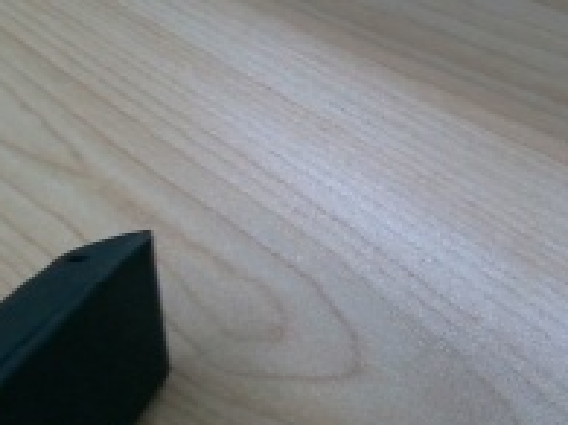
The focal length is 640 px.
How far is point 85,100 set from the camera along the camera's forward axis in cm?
18.2

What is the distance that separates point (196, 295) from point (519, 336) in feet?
0.225

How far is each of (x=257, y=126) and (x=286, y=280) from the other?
0.154 ft

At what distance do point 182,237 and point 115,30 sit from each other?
0.081m

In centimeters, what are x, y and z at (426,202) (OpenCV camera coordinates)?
(3.4, -0.2, 14.6)

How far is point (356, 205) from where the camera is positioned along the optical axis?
0.488 ft

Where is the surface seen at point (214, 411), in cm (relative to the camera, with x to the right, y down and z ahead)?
(-1.3, 3.8, 12.6)

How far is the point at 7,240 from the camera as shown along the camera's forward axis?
157 millimetres

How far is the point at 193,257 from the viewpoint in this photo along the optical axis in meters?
0.147

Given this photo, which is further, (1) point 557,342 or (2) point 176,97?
(2) point 176,97

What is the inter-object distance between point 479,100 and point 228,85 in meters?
0.068

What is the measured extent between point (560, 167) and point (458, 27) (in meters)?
0.058

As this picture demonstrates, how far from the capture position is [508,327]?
12.5 cm

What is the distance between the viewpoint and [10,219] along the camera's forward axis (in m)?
0.161

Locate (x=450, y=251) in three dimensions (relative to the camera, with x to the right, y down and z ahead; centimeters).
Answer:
(3.7, 0.9, 13.7)

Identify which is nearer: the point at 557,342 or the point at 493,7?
the point at 557,342

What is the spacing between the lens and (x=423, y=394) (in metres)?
0.120

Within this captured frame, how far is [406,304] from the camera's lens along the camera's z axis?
0.433ft

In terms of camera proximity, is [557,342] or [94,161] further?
[94,161]

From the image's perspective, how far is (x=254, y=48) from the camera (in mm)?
186
